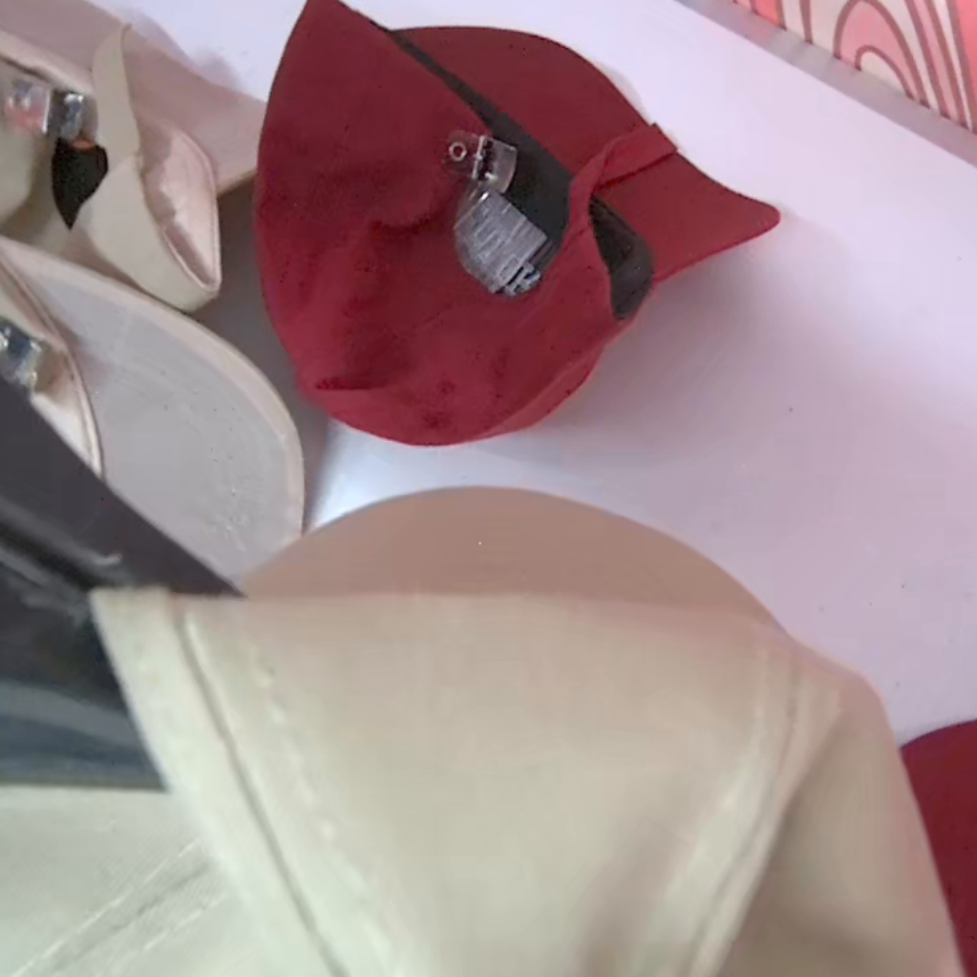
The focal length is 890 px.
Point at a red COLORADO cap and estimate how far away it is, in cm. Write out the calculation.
Location: (485, 206)
Opposite edges: (272, 88), (600, 351)
Size in the image = √((600 − 272)² + (351 − 88)²) = 420 px
Physical size ≈ 17.8 cm
Distance = focal length × physical size / size in the image = 890 × 17.8 / 420 = 37.7 cm
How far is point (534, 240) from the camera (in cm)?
40.8
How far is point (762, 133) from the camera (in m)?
0.466
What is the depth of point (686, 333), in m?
0.414
